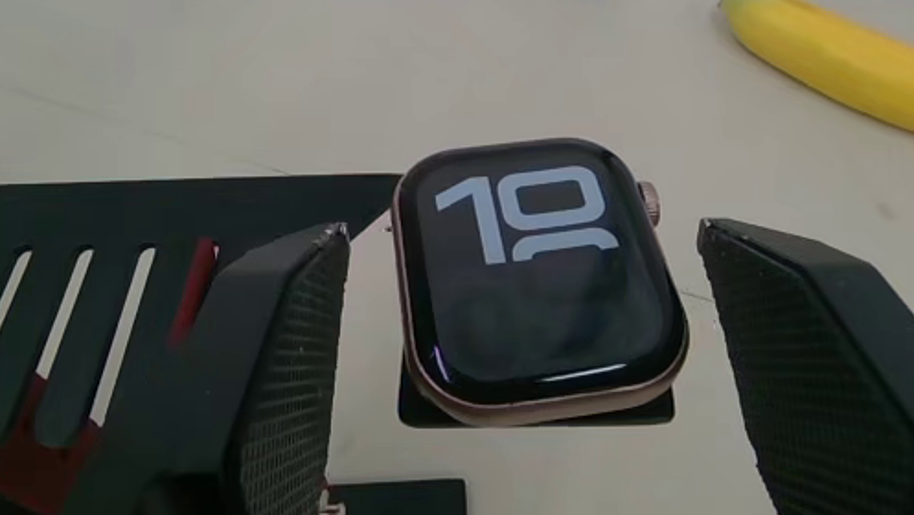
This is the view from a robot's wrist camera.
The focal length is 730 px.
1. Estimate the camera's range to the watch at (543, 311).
9.3 centimeters
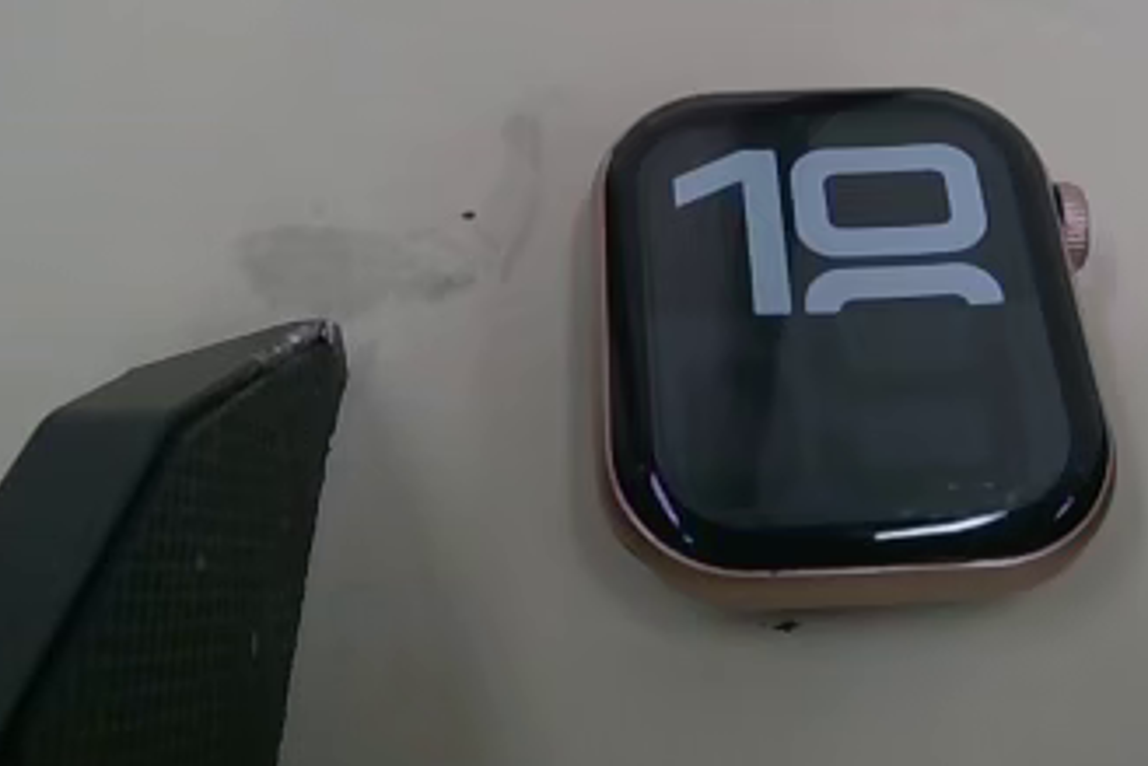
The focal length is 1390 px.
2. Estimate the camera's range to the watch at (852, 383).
9.3 centimeters
